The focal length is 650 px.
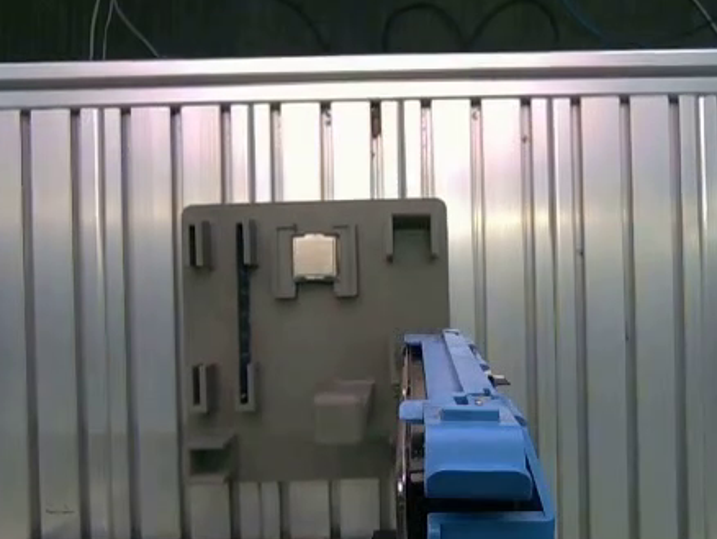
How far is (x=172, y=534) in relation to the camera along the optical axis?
0.519 m

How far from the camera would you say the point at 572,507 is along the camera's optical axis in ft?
1.626

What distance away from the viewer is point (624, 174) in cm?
51.3

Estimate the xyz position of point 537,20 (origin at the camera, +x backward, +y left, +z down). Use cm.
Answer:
(-137.0, -37.9, -52.4)

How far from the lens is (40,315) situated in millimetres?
538

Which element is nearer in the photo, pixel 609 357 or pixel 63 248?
pixel 609 357

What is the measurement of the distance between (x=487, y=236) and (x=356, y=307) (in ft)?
0.388

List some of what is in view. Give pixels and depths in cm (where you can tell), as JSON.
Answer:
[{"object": "fixture plate", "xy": [313, 402]}, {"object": "disk", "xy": [472, 467], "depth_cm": 10.4}, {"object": "chip", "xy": [316, 256], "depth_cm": 50.3}]

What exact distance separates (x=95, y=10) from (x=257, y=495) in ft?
4.153

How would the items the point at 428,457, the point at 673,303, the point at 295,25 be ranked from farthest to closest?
the point at 295,25 > the point at 673,303 > the point at 428,457

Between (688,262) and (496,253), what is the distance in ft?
0.508

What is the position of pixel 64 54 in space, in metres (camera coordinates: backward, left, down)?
(-1.445, 0.615, -0.449)

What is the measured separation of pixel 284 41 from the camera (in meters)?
1.405

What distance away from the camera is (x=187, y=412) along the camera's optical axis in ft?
1.632

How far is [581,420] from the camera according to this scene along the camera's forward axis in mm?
501

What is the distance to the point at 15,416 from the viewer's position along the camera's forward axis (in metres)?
0.535

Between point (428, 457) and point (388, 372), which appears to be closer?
point (428, 457)

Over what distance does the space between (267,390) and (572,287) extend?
0.836 ft
